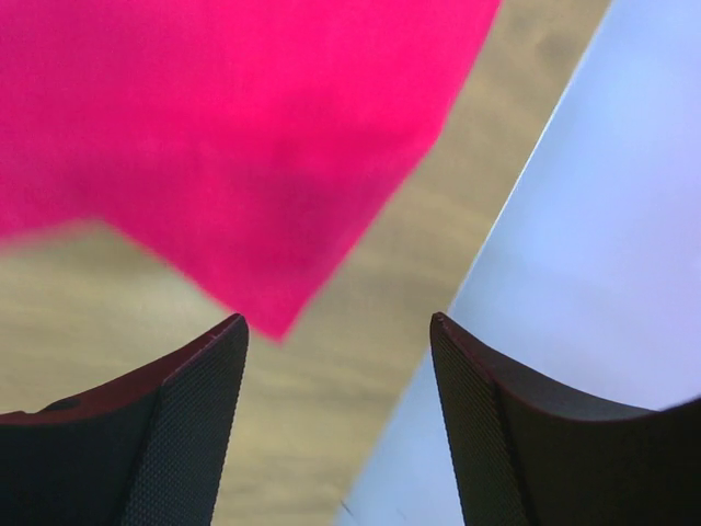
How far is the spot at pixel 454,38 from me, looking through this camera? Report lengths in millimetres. 195 millimetres
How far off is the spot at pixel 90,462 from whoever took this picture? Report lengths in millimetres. 61 millimetres
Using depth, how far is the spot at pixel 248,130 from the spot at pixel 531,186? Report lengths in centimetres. 16.0 centimetres
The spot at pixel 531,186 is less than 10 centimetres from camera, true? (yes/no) No
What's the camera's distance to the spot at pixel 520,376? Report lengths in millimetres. 89 millimetres
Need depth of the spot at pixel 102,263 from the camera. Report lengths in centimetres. 17.8 centimetres
